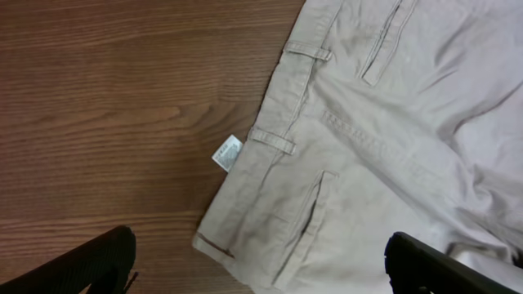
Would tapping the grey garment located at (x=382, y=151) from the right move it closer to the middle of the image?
yes
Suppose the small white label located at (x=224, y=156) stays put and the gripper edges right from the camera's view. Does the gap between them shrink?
no
